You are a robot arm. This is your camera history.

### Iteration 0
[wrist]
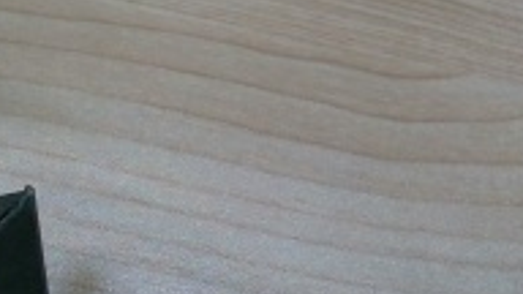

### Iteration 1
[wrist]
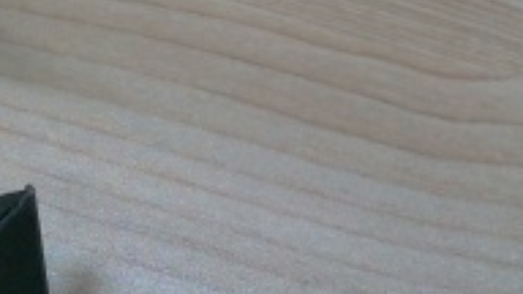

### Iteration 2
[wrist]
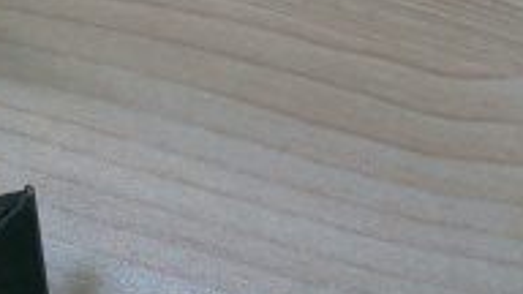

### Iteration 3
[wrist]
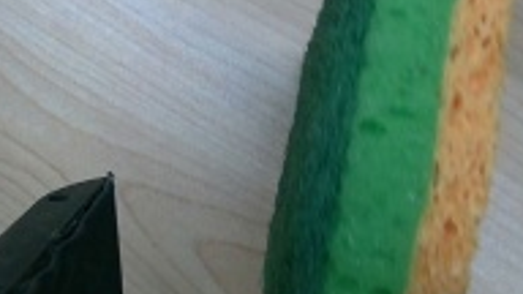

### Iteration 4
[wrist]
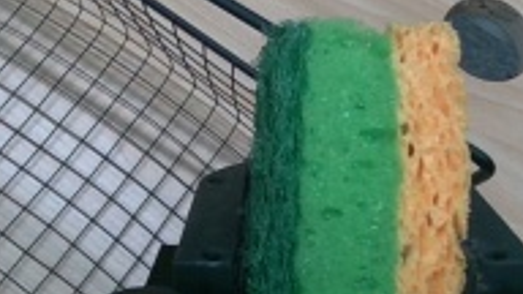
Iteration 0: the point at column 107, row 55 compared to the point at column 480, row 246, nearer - the point at column 480, row 246
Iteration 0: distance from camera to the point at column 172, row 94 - 4.6 inches
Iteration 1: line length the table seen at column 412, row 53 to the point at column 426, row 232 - 1.5 inches
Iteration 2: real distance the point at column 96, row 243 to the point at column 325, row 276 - 1.6 inches
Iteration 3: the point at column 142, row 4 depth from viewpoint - 7.4 inches
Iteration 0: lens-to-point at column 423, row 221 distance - 4.0 inches
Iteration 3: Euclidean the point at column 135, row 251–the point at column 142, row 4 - 3.0 inches
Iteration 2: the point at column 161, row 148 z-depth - 4.4 inches
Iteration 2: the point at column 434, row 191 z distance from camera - 4.1 inches
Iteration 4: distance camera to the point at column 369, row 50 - 3.0 inches
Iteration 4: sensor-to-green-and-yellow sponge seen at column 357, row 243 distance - 2.7 inches
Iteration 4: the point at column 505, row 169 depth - 10.9 inches
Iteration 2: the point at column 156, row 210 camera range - 4.1 inches
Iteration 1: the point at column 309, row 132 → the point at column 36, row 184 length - 2.0 inches
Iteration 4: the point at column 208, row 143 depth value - 10.6 inches
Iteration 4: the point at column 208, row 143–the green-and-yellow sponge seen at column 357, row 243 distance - 8.1 inches
